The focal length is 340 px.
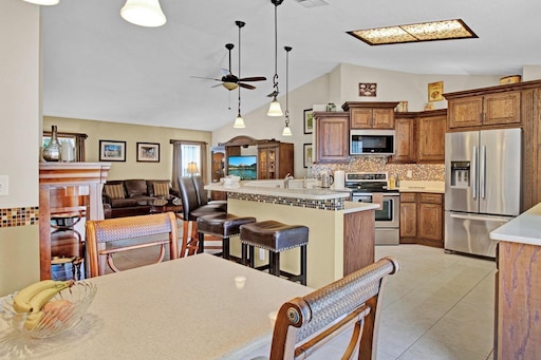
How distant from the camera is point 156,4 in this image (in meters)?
1.47

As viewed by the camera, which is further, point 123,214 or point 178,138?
point 178,138

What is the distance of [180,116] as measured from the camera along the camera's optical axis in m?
9.12

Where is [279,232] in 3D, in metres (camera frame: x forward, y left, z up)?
(2.83, -0.08, -0.43)

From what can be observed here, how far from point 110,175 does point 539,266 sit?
9475mm

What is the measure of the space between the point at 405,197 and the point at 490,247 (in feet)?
4.51

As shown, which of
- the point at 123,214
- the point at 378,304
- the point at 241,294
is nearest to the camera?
the point at 378,304

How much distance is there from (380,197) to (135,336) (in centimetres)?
359

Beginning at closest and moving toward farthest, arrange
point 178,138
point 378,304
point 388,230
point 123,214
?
point 378,304, point 388,230, point 123,214, point 178,138

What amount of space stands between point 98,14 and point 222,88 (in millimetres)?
3236

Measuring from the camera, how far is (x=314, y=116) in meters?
6.25

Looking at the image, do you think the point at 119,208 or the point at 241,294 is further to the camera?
the point at 119,208

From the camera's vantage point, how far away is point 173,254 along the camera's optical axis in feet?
6.02

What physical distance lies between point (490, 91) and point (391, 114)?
1571 millimetres

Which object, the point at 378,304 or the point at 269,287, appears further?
the point at 269,287

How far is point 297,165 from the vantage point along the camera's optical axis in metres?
7.77

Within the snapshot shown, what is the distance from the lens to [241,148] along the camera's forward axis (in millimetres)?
8776

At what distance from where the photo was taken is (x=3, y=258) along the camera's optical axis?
202 cm

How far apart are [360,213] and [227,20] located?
3018 millimetres

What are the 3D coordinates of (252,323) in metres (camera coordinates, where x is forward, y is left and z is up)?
(1.01, 0.05, -0.42)

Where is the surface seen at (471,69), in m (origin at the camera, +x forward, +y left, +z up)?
(5.29, -3.16, 1.74)

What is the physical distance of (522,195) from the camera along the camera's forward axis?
4312mm

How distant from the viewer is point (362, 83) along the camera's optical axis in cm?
620
